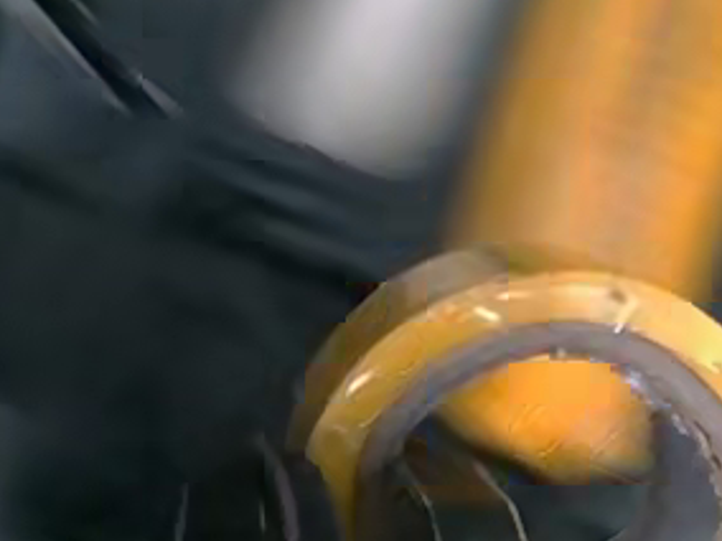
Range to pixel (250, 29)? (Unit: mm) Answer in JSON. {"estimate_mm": 159}
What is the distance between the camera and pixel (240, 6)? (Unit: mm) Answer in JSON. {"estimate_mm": 158}
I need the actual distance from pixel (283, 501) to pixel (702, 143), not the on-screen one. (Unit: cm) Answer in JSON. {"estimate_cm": 10.7}
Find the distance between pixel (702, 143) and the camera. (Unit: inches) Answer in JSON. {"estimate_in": 6.2}
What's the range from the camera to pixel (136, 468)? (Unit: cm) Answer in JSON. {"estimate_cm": 14.0}
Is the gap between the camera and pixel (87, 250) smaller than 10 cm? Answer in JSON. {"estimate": false}
